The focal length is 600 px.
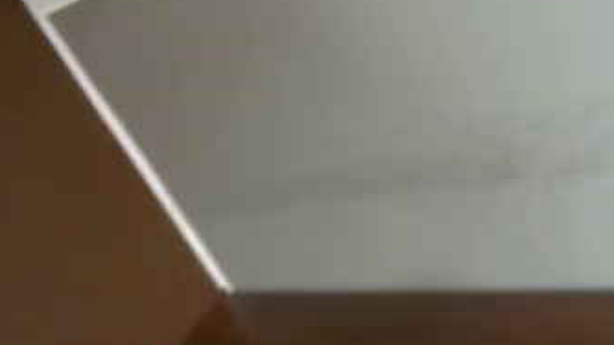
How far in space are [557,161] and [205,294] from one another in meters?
0.455

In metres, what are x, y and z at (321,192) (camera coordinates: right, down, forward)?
(0.016, 0.020, 0.580)

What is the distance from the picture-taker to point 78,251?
0.626m

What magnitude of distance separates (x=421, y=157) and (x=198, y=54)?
0.221 m

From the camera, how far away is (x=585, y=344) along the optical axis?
1.417 feet

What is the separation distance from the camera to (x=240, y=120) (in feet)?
1.908

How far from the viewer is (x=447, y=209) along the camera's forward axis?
514 millimetres

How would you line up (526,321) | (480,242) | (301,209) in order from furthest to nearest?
1. (301,209)
2. (480,242)
3. (526,321)

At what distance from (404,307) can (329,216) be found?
0.380 ft

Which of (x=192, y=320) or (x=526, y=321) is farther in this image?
(x=192, y=320)

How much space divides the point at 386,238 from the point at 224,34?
23.5 cm

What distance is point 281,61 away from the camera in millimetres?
520

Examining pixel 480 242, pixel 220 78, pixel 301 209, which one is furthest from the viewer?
pixel 301 209

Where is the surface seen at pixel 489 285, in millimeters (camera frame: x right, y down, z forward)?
(170, 105, 535)

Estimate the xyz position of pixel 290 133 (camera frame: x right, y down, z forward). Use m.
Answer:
(-0.013, -0.035, 0.559)

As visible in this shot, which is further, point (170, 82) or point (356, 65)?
point (170, 82)

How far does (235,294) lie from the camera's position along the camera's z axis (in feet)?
2.459

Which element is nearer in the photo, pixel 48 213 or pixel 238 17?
pixel 238 17

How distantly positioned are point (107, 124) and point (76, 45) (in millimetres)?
84

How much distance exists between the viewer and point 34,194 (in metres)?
0.604

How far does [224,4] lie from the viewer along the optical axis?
51.8 centimetres

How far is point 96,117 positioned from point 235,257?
208 millimetres

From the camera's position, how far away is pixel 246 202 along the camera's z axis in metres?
0.643
